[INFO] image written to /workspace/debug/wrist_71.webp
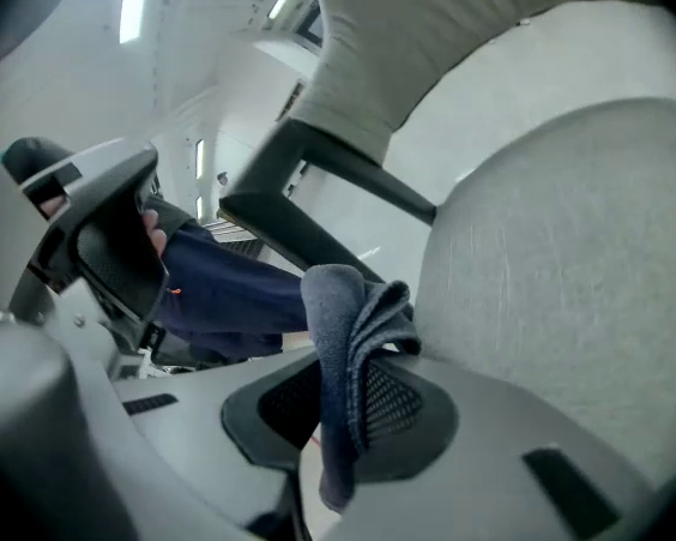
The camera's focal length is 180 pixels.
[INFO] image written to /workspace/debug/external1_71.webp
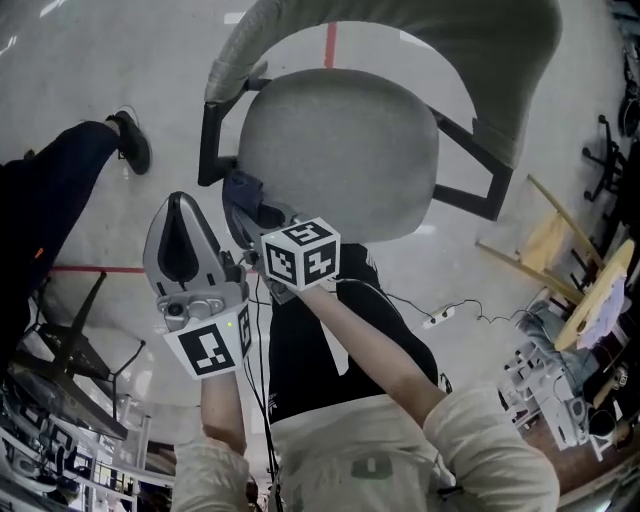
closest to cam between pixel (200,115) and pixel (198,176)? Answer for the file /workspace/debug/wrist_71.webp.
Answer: pixel (200,115)
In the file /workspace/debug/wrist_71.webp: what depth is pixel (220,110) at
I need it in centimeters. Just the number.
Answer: 238
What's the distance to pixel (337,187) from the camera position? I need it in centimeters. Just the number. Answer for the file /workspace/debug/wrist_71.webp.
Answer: 202
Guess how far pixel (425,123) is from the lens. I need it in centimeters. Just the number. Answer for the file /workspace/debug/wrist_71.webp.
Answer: 111
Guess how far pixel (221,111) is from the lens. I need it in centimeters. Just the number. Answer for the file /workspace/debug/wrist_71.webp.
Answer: 240
